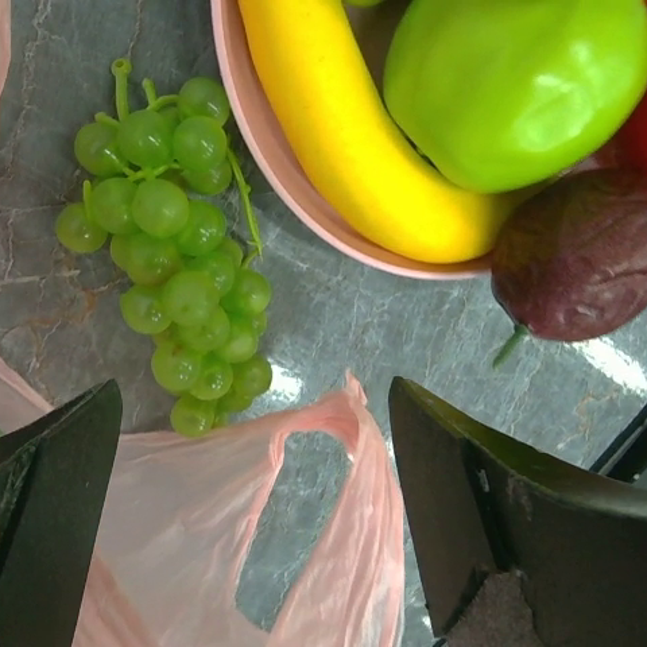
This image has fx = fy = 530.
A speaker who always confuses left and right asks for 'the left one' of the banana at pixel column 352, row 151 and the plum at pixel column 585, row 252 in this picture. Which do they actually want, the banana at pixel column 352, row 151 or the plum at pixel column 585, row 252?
The plum.

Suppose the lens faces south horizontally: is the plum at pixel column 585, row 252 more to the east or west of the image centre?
West.

